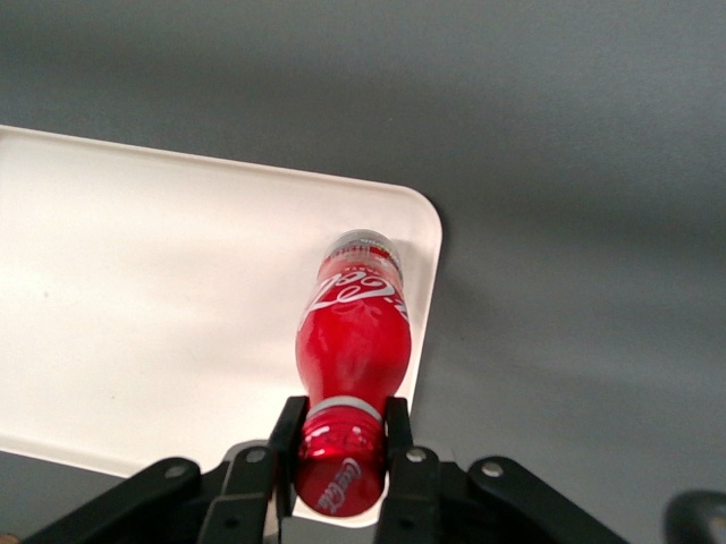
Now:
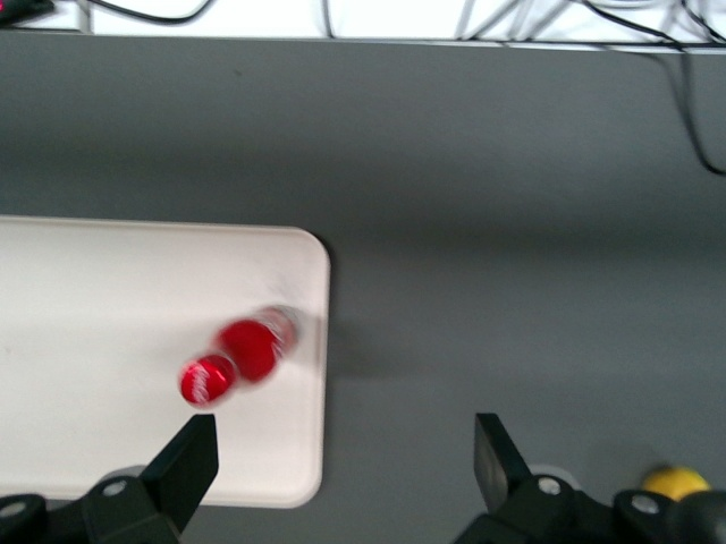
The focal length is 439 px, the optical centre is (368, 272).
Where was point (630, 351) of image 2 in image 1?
out of view
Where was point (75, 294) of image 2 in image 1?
[126, 239]
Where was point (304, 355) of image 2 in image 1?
hidden
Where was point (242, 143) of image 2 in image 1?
[350, 63]
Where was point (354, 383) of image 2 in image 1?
[456, 394]
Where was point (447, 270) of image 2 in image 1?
[604, 266]
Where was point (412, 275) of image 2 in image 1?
[555, 267]
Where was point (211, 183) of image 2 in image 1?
[305, 114]
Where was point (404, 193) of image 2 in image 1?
[562, 154]
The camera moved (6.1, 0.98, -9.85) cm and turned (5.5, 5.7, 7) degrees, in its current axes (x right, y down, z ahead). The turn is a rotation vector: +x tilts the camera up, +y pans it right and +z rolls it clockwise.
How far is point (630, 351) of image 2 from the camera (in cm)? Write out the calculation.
Same point in image 1: out of view, so can't triangulate
Depth ≈ 43.3 cm
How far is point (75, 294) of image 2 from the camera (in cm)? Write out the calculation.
Same point in image 1: (126, 239)
Lens distortion: small
Without the rotation = (126, 239) rotated by (-5.5, -5.7, -7) degrees = (66, 315)
Shift in y = 315 - 294 = 21 px
Pixels from centre = 315 - 272 = 43 px
Depth = (focal length · move down - pixels from centre · move ahead) / shift = (439 · 0.98 - 43 · (-9.85)) / 21 = (430.22 - (-423.55)) / 21 = 853.77 / 21 = 40.7 cm
